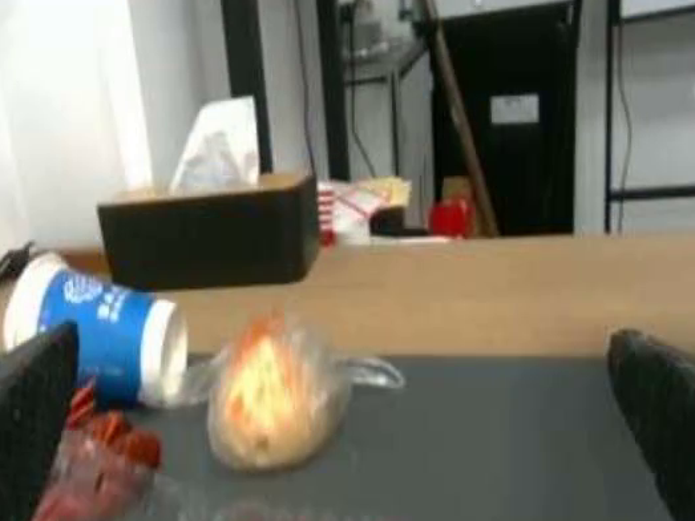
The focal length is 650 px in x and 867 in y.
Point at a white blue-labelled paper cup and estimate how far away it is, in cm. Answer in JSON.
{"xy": [132, 331], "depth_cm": 47.4}
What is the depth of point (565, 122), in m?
2.46
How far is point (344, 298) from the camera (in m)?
0.63
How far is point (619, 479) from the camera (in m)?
0.36
